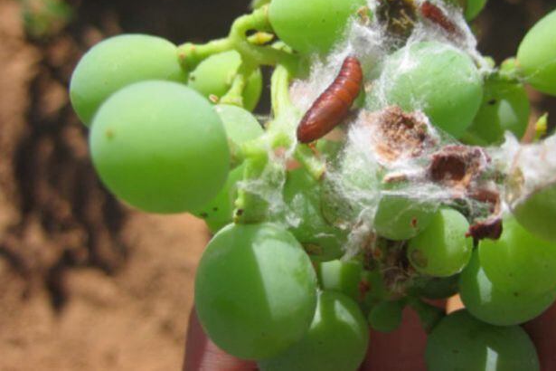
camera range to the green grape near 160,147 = 11.2 centimetres.
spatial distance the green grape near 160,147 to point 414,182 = 3.1 centimetres.
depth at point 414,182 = 12.4 centimetres.
